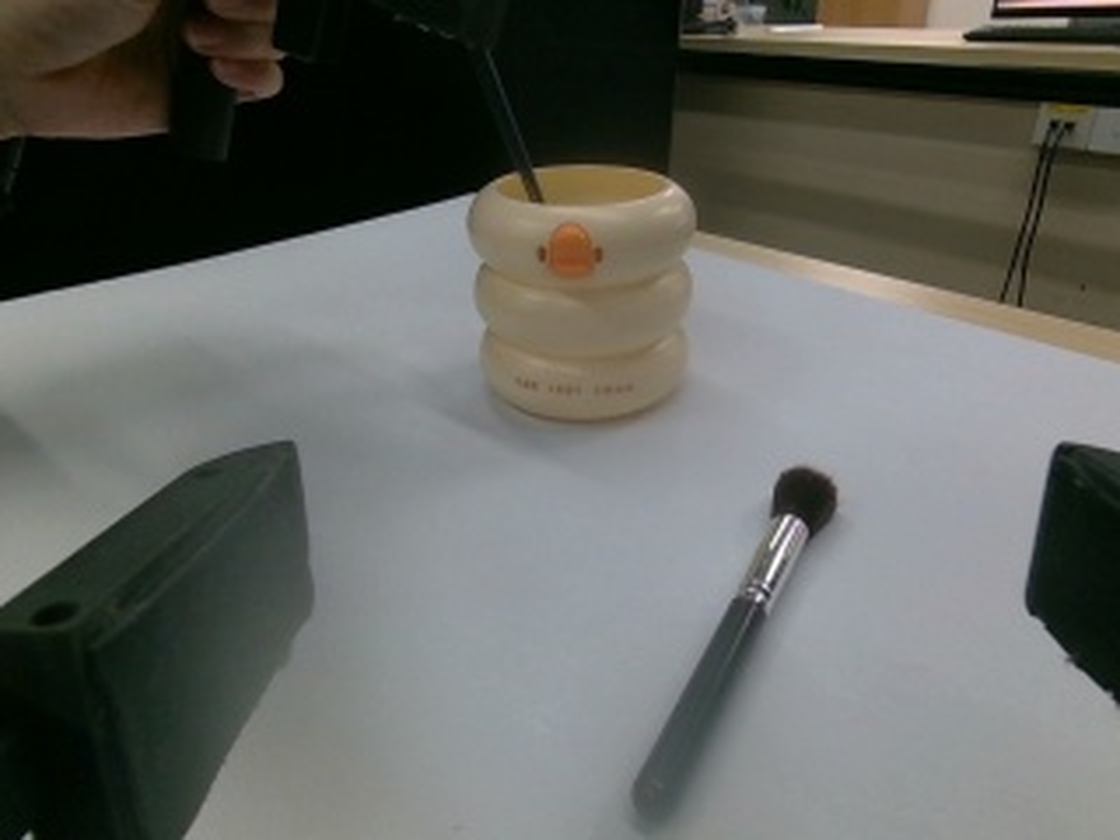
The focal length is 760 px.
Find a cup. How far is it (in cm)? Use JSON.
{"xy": [582, 288], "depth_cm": 31.7}
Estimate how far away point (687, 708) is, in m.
0.203
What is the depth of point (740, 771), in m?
0.196
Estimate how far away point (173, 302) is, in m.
0.497
